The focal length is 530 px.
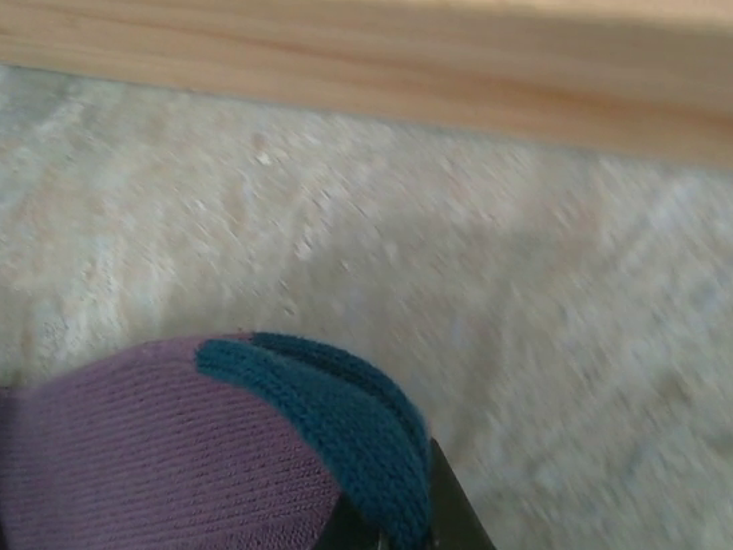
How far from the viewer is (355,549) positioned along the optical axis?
0.060 meters

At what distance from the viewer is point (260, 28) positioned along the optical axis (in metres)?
0.105

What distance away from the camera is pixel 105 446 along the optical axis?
5.01 inches

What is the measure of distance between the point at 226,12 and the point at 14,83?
0.400 feet

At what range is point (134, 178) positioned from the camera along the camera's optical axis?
6.23 inches

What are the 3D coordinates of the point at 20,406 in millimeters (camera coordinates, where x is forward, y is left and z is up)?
(143, 92, -35)

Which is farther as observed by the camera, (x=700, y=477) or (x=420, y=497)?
(x=700, y=477)

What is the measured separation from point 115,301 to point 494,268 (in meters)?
0.107

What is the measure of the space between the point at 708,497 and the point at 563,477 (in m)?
0.028

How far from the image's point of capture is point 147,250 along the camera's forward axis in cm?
15.2

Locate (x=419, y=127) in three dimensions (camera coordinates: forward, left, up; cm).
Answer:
(13.3, -1.4, 3.7)

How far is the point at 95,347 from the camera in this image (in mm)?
153

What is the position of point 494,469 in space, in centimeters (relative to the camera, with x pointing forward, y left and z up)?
(11.4, -2.8, -4.3)

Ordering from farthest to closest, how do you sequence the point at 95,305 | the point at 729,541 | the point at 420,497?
1. the point at 95,305
2. the point at 729,541
3. the point at 420,497

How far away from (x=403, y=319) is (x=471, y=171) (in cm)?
3.9

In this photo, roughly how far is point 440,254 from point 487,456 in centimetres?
4.7

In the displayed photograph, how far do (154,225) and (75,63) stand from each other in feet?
0.184

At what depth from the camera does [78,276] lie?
0.159 metres

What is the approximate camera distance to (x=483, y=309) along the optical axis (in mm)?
120

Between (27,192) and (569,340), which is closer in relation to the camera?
(569,340)

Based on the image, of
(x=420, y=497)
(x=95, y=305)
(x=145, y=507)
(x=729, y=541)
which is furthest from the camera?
(x=95, y=305)

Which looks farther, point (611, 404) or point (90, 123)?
point (90, 123)

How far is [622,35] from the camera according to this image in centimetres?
7.5
